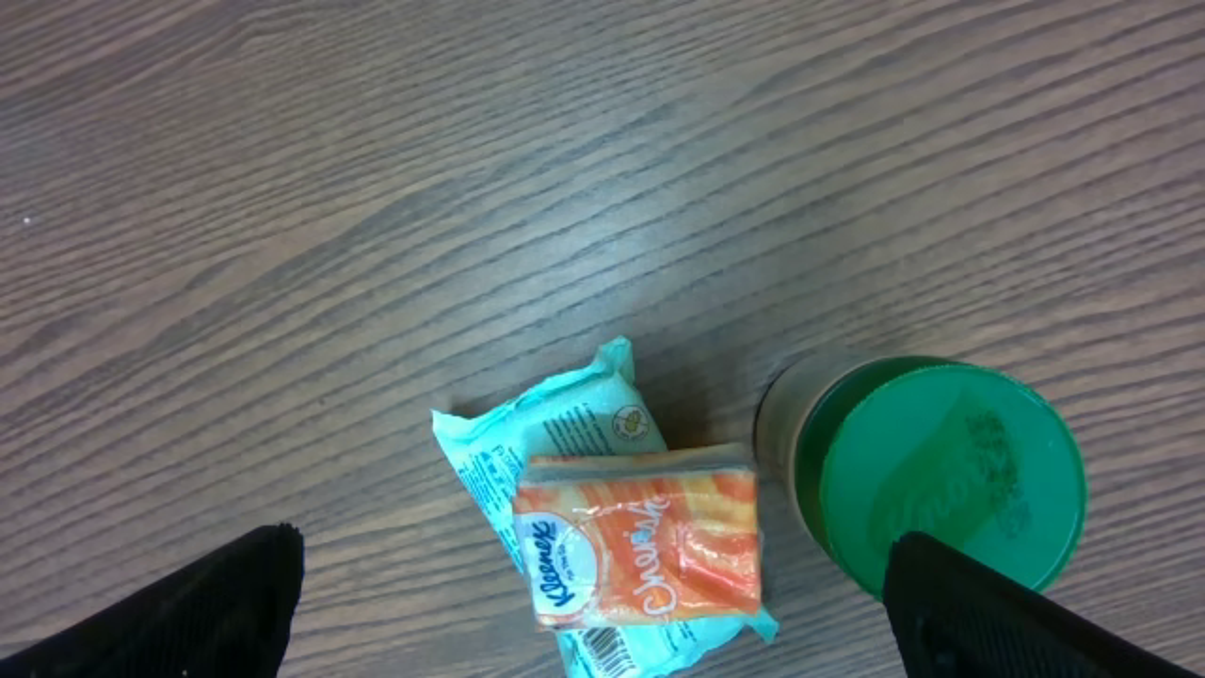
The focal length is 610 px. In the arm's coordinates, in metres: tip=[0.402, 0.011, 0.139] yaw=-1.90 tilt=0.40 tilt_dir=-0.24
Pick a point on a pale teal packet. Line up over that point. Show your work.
Pale teal packet: pixel (578, 415)
Spot straight below the gripper: (610, 430)
Offset right in the picture: about -0.010 m
Offset up in the picture: about 0.005 m
Picture right, in the arm's axes = (cos(yaw), sin(yaw)) = (cos(-1.90), sin(-1.90)) = (-0.323, -0.946)
Picture up, in the arm's axes = (-sin(yaw), cos(yaw)) = (0.946, -0.323)
Move = offset right * picture right + offset up * picture up = -0.010 * (-0.323, -0.946) + 0.005 * (0.946, -0.323) = (0.008, 0.008) m
New position = tip + move = (0.402, 0.011) + (0.008, 0.008) = (0.410, 0.019) m
Length of the move = sqrt(0.008^2 + 0.008^2) = 0.011 m
Lined up to begin with (within 0.02 m)? 0.011 < 0.02, so yes
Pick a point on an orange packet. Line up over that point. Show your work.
Orange packet: pixel (633, 524)
Spot straight below the gripper: (610, 430)
Offset right in the picture: about 0.008 m
Offset up in the picture: about -0.026 m
Picture right, in the arm's axes = (cos(yaw), sin(yaw)) = (cos(-1.90), sin(-1.90)) = (-0.323, -0.946)
Picture up, in the arm's axes = (-sin(yaw), cos(yaw)) = (0.946, -0.323)
Move = offset right * picture right + offset up * picture up = 0.008 * (-0.323, -0.946) + (-0.026) * (0.946, -0.323) = (-0.027, 0.001) m
New position = tip + move = (0.402, 0.011) + (-0.027, 0.001) = (0.375, 0.012) m
Length of the move = sqrt((-0.027)^2 + 0.001^2) = 0.027 m
Lined up to begin with (within 0.02 m)? 0.027 >= 0.02, so no
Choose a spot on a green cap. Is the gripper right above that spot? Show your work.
Green cap: pixel (951, 460)
Spot straight below the gripper: (610, 430)
Offset right in the picture: about 0.087 m
Offset up in the picture: about 0.002 m
Picture right, in the arm's axes = (cos(yaw), sin(yaw)) = (cos(-1.90), sin(-1.90)) = (-0.323, -0.946)
Picture up, in the arm's axes = (-sin(yaw), cos(yaw)) = (0.946, -0.323)
Move = offset right * picture right + offset up * picture up = 0.087 * (-0.323, -0.946) + 0.002 * (0.946, -0.323) = (-0.026, -0.083) m
New position = tip + move = (0.402, 0.011) + (-0.026, -0.083) = (0.376, -0.072) m
Length of the move = sqrt((-0.026)^2 + (-0.083)^2) = 0.087 m
Lined up (within 0.02 m)? 0.087 >= 0.02, so no
